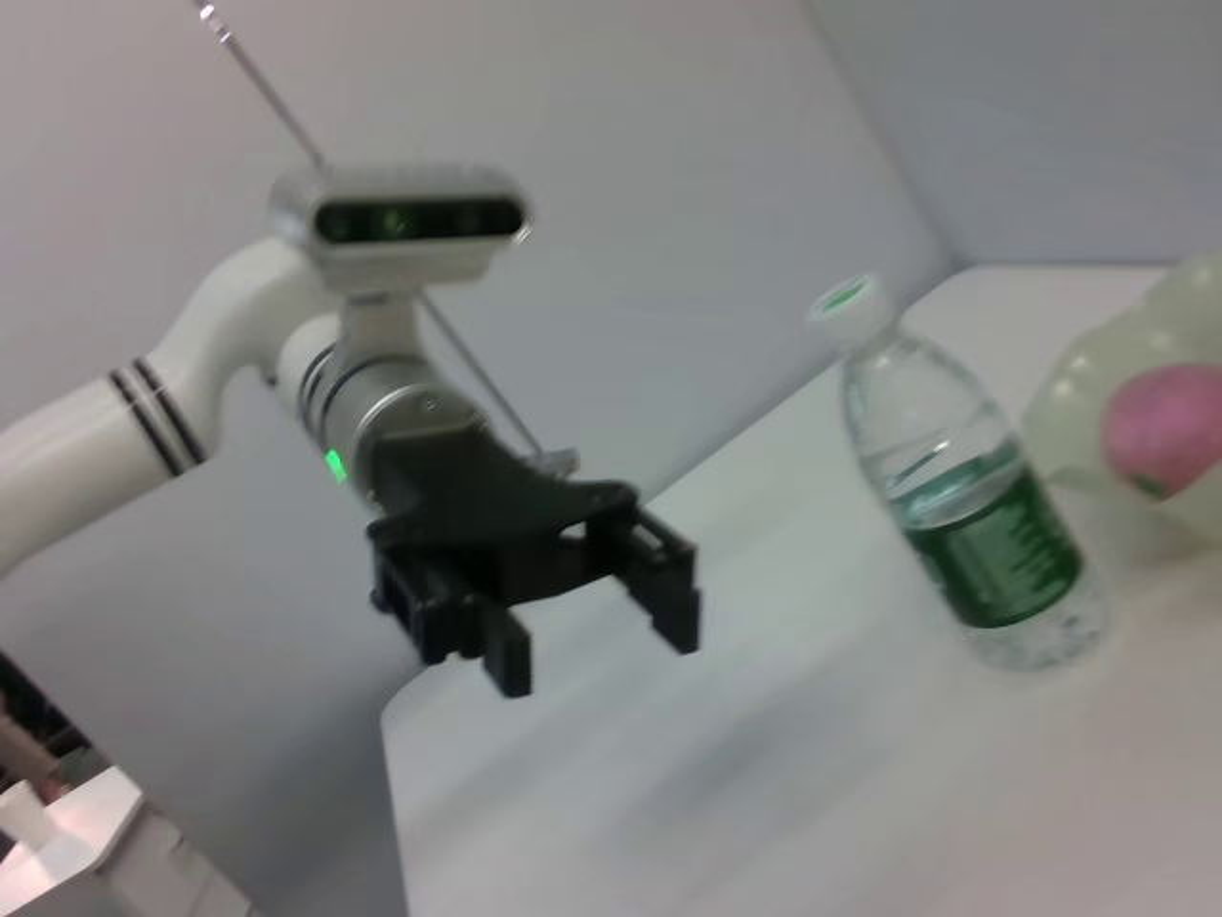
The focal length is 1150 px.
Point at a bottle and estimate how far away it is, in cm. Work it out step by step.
Location: (965, 497)
Opposite edges: (842, 285), (1059, 665)
Apparent size = √((1059 − 842)² + (665 − 285)²) = 438 px
True size ≈ 18.1 cm
Depth = focal length × true size / apparent size = 1150 × 18.1 / 438 = 47.5 cm
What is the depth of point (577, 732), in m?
0.672
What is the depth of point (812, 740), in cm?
53.4
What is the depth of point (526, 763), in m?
0.676
